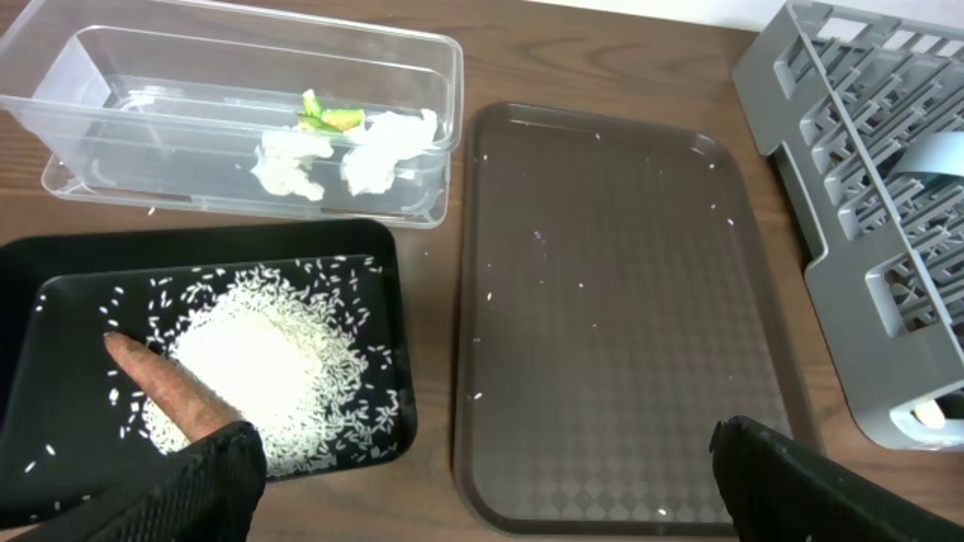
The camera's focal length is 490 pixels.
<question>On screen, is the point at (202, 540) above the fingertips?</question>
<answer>no</answer>
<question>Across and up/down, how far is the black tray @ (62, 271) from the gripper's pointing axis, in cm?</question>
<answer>31.3 centimetres left, then 8.6 centimetres down</answer>
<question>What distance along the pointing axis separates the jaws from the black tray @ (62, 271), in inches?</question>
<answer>approx. 9.9 inches</answer>
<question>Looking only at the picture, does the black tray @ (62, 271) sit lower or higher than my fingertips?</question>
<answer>higher</answer>
